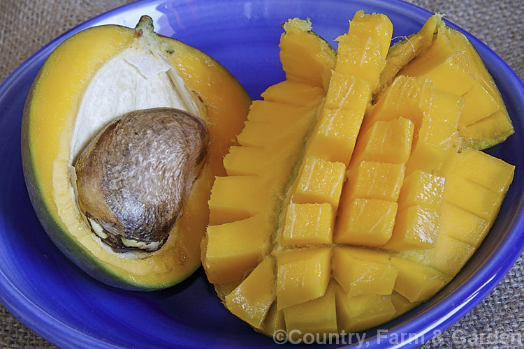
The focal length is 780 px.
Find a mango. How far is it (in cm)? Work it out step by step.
Position in the image: (355, 181)
Edge pixels: (260, 329), (450, 33)
Apparent span = sqrt((450 - 260)^2 + (329 - 33)^2) = 352 px
True span: about 11.4 cm
Depth = focal length * true span / apparent span = 780 * 11.4 / 352 = 25.3 cm
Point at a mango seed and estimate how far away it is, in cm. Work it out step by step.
Position in the image: (140, 176)
Edge pixels: (102, 240), (180, 110)
Apparent span = sqrt((180 - 102)^2 + (240 - 110)^2) = 152 px
True span: about 5.3 cm
Depth = focal length * true span / apparent span = 780 * 5.3 / 152 = 27.2 cm
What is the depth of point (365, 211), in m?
0.242
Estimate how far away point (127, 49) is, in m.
0.289
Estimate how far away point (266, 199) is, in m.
0.263
